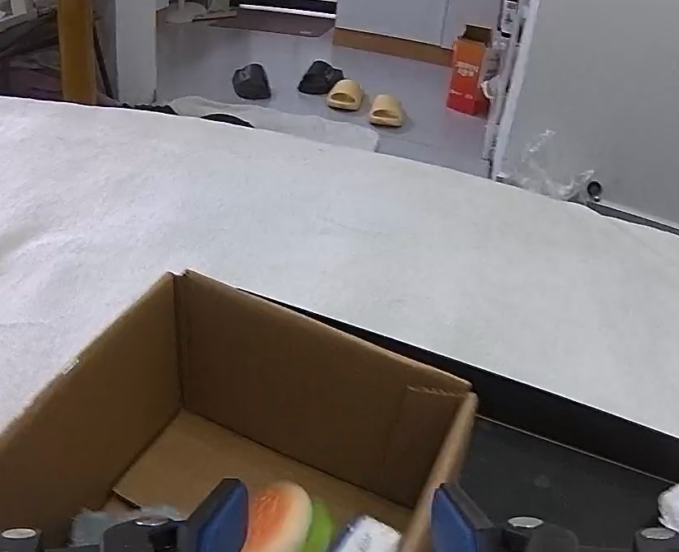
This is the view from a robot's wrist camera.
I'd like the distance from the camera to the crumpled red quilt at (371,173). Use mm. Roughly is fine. I don't see a crumpled red quilt.
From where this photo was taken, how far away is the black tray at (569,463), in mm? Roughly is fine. About 327mm
